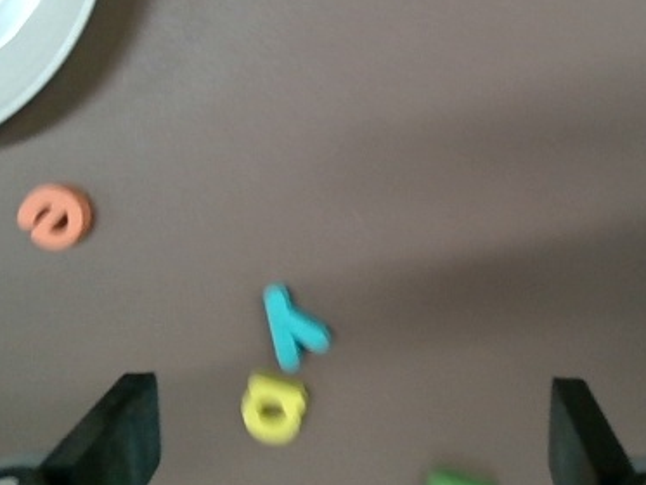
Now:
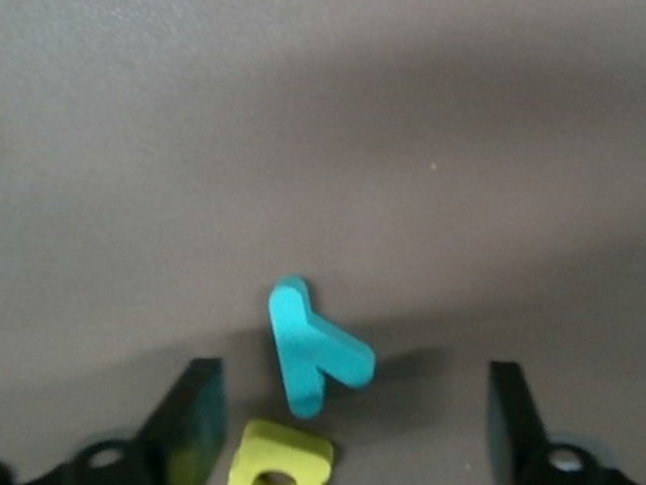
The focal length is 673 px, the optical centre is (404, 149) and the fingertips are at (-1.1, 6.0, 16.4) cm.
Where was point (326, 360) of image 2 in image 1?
[300, 336]
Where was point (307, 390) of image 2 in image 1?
[289, 354]
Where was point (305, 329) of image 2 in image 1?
[287, 316]
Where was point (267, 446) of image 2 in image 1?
[265, 388]
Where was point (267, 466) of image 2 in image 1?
[266, 401]
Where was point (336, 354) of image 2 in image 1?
[305, 332]
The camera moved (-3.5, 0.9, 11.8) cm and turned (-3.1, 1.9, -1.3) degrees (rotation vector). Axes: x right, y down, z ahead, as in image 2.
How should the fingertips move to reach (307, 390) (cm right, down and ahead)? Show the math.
In image 1: (289, 354)
Lens distortion: small
With the camera's turn undone = (289, 354) rotated by (3.1, -1.9, 1.3) degrees = (264, 313)
Disparity in y = 313 - 390 = -77 px
Pixels from centre = 313 - 149 = 164 px
Depth = (focal length * move down - pixels from centre * move ahead) / disparity = (673 * 0.9 - 164 * 11.8) / (-77) = (605.7 - 1935.2) / (-77) = -1329.5 / (-77) = 17.3 cm
Right of the camera = (x - centre x) * depth / focal length = (307 - 404) * 17.3 / 673 = -2.5 cm
Down from the camera = (y - centre y) * depth / focal length = (390 - 149) * 17.3 / 673 = 6.2 cm
From the fingertips = (right, down, depth) - fingertips = (-2.5, 6.2, 17.3) - (-1.1, 6.0, 16.4) = (-1.4, 0.2, 0.9) cm
Between the fingers? maybe
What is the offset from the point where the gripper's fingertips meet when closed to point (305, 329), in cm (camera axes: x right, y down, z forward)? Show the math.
In image 1: (287, 316)
Lens distortion: small
With the camera's turn undone = (287, 316) rotated by (3.1, -1.9, 1.3) degrees = (262, 276)
Disparity in y = 276 - 329 = -53 px
Pixels from centre = 276 - 149 = 127 px
Depth = (focal length * move down - pixels from centre * move ahead) / disparity = (673 * 0.9 - 127 * 11.8) / (-53) = (605.7 - 1498.6) / (-53) = -892.9 / (-53) = 16.8 cm
Right of the camera = (x - centre x) * depth / focal length = (305 - 404) * 16.8 / 673 = -2.5 cm
Down from the camera = (y - centre y) * depth / focal length = (329 - 149) * 16.8 / 673 = 4.5 cm
From the fingertips = (right, down, depth) - fingertips = (-2.5, 4.5, 16.8) - (-1.1, 6.0, 16.4) = (-1.4, -1.5, 0.4) cm
Between the fingers? maybe
